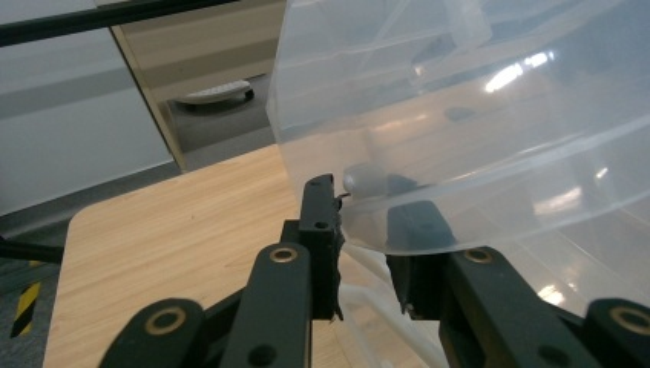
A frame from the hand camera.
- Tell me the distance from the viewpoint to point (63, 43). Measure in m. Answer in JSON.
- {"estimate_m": 1.045}
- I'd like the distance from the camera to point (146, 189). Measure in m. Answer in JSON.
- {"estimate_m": 0.438}
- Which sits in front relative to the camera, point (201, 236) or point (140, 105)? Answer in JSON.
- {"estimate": "point (201, 236)"}
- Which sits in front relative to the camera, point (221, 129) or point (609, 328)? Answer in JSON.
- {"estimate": "point (609, 328)"}
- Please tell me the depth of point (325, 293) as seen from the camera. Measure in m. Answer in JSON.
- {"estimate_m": 0.081}
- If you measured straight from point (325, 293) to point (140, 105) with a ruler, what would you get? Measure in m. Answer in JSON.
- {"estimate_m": 1.391}
